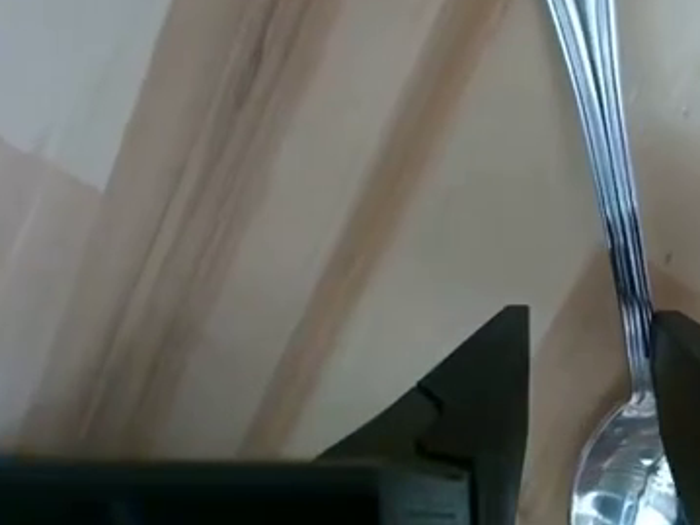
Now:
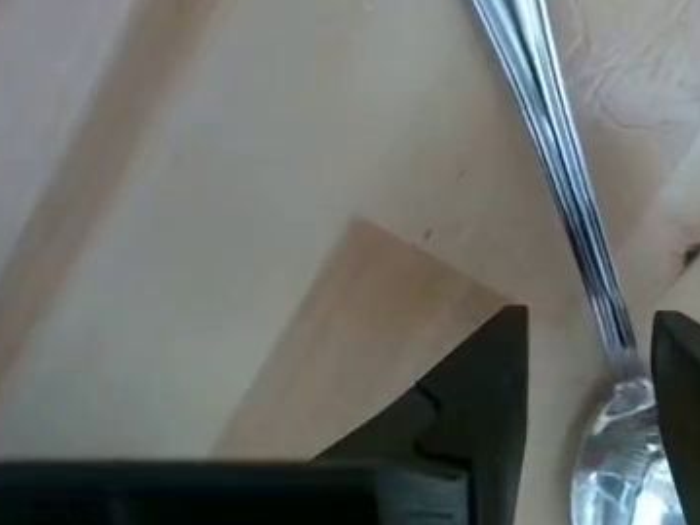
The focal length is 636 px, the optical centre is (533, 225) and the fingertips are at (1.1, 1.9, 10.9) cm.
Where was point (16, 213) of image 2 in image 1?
[318, 255]
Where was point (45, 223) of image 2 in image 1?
[340, 263]
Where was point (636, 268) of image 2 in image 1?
out of view
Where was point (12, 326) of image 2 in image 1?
[313, 355]
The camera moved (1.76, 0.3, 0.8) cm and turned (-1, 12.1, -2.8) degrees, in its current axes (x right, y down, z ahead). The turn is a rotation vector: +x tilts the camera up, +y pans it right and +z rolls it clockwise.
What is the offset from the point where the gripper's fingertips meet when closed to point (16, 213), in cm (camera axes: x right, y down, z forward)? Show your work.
Match in image 1: (318, 255)
Lens distortion: small
Without the rotation = (318, 255) rotated by (1, -12.1, 2.8) degrees = (153, 231)
Parallax in x = 153 - 16 = 137 px
Pixels from centre = 153 - 533 = -380 px
Depth = (focal length · move right - pixels from centre · move ahead) / parallax = (636 · 1.76 - (-380) · 0.8) / 137 = (1119.36 - (-304)) / 137 = 1423.36 / 137 = 10.4 cm
Right of the camera = (x - centre x) · depth / focal length = (16 - 533) · 10.4 / 636 = -8.5 cm
Down from the camera = (y - centre y) · depth / focal length = (213 - 225) · 10.4 / 636 = -0.2 cm
From the fingertips = (right, down, depth) - fingertips = (-8.5, -0.2, 10.4) - (1.1, 1.9, 10.9) = (-9.6, -2.1, -0.5) cm
Between the fingers? no
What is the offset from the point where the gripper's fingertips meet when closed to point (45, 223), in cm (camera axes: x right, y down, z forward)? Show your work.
Match in image 1: (340, 263)
Lens distortion: small
Without the rotation = (340, 263) rotated by (1, -12.1, 2.8) degrees = (179, 241)
Parallax in x = 179 - 45 = 134 px
Pixels from centre = 179 - 533 = -354 px
Depth = (focal length · move right - pixels from centre · move ahead) / parallax = (636 · 1.76 - (-354) · 0.8) / 134 = (1119.36 - (-283.2)) / 134 = 1402.56 / 134 = 10.5 cm
Right of the camera = (x - centre x) · depth / focal length = (45 - 533) · 10.5 / 636 = -8.1 cm
Down from the camera = (y - centre y) · depth / focal length = (223 - 225) · 10.5 / 636 = 0.0 cm
From the fingertips = (right, down, depth) - fingertips = (-8.1, 0.0, 10.5) - (1.1, 1.9, 10.9) = (-9.2, -1.9, -0.4) cm
Between the fingers? no
